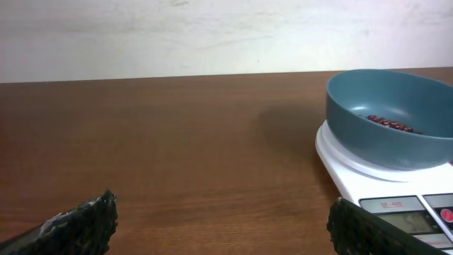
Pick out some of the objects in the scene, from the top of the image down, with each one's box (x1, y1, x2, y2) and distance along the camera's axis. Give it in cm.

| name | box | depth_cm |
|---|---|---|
| blue bowl | [326, 69, 453, 170] | 31.2 |
| white digital kitchen scale | [316, 121, 453, 254] | 24.8 |

